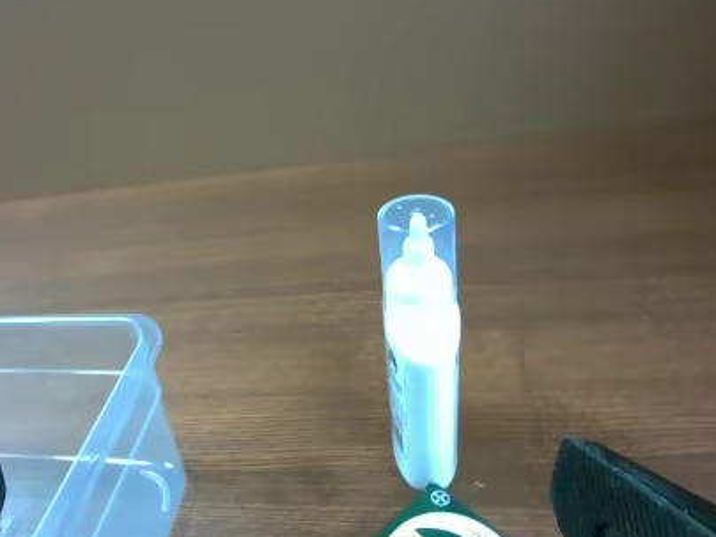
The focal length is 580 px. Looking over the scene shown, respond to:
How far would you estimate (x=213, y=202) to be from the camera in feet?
1.840

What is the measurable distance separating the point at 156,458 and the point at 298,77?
0.402 m

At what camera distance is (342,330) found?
38.5 centimetres

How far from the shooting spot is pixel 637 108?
0.583 m

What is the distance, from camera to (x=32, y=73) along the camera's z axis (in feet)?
1.774

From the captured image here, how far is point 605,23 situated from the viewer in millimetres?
536

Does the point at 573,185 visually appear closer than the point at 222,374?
No

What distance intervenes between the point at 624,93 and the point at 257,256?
0.385 meters

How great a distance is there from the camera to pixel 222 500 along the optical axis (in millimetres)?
286

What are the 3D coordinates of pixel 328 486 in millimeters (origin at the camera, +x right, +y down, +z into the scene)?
(-15, 108, 288)

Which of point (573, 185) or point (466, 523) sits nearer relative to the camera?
point (466, 523)

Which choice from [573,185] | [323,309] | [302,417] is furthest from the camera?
[573,185]

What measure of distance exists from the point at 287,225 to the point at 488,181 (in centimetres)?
18.4

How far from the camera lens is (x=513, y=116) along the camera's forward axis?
0.583 m

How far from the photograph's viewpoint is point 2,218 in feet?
1.926

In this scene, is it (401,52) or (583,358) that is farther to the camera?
(401,52)

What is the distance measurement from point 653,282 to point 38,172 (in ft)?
1.954

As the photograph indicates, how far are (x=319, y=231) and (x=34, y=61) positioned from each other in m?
0.341

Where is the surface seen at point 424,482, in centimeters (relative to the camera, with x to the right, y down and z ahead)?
(3.0, 10.1, 27.7)

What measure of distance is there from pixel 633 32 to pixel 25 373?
0.561 metres

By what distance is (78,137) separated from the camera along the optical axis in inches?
22.86

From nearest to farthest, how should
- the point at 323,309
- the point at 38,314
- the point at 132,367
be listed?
the point at 132,367 < the point at 323,309 < the point at 38,314

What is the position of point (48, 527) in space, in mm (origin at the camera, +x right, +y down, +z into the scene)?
(-94, 79, 167)
